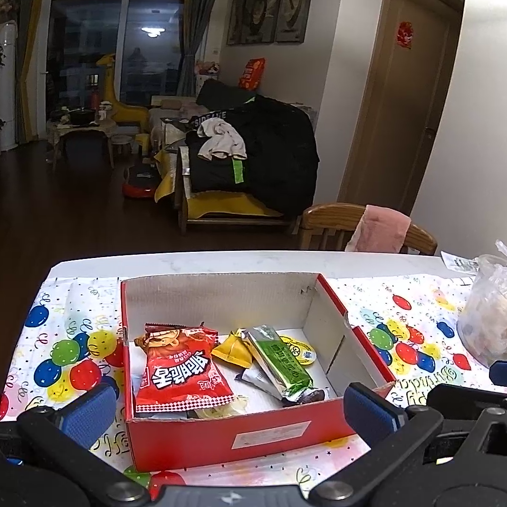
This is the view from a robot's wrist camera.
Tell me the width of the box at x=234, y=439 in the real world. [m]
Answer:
I'd estimate 0.299 meters.
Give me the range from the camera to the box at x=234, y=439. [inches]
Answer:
The box at x=234, y=439 sits about 13.0 inches away.
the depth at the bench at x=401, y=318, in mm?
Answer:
The camera is 629 millimeters from the bench at x=401, y=318.
